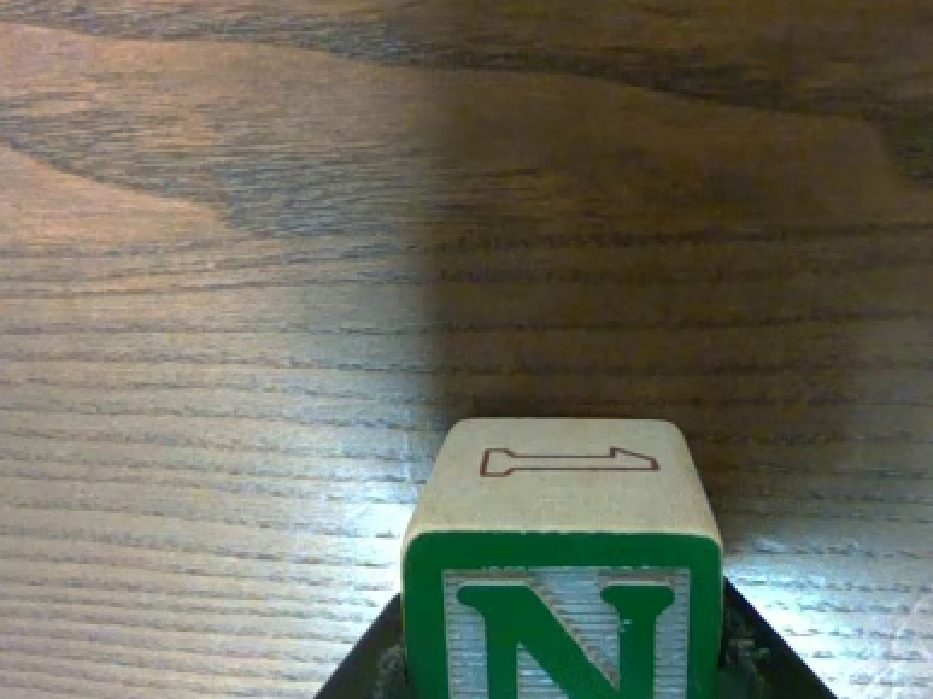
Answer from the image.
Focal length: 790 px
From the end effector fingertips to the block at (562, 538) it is 3cm.
